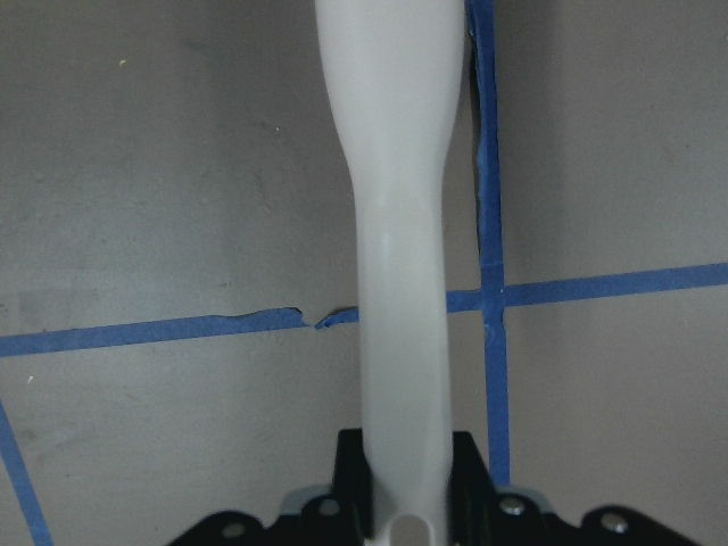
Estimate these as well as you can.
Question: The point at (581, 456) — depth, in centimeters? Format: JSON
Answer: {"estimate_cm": 25.4}

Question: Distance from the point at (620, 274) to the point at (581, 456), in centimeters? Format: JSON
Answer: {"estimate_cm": 9.3}

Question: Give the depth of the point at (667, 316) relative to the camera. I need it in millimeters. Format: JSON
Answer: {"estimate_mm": 231}

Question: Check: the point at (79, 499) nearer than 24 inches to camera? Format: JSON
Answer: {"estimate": true}

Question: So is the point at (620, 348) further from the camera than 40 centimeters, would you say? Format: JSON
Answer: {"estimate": false}

